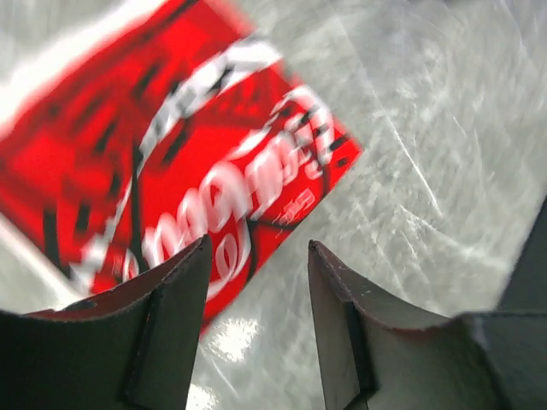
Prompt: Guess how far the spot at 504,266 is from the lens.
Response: 13.9 in.

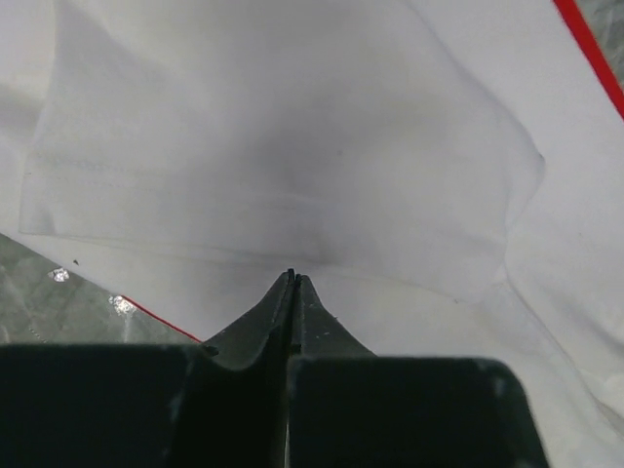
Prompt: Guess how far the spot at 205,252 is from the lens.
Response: 6.6 in.

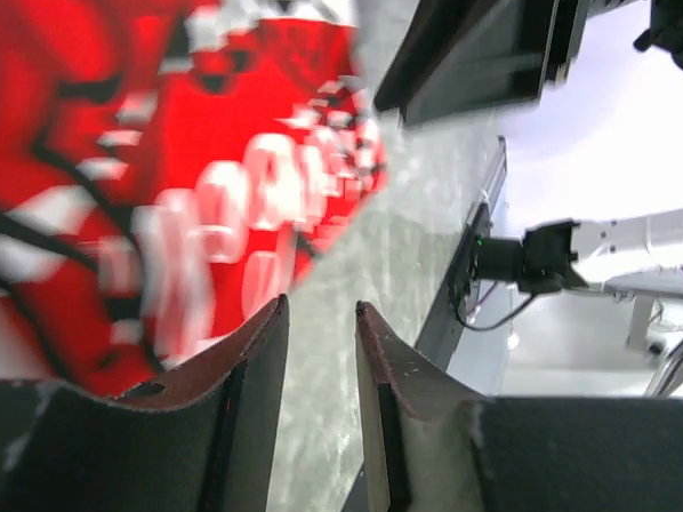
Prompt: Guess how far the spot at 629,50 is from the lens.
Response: 25.6 in.

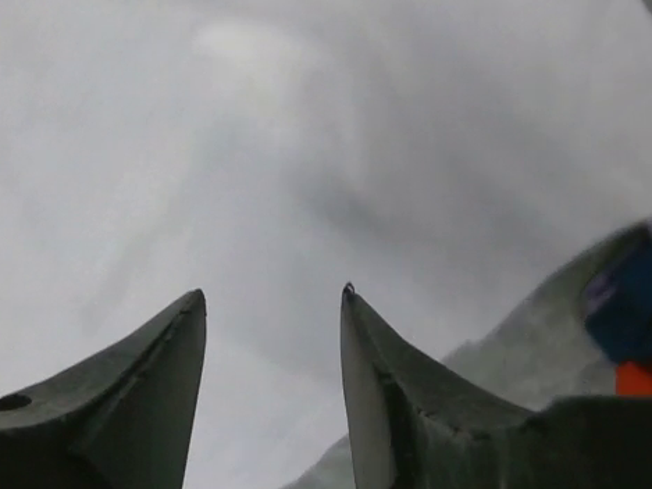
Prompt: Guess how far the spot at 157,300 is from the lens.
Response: 8.8 in.

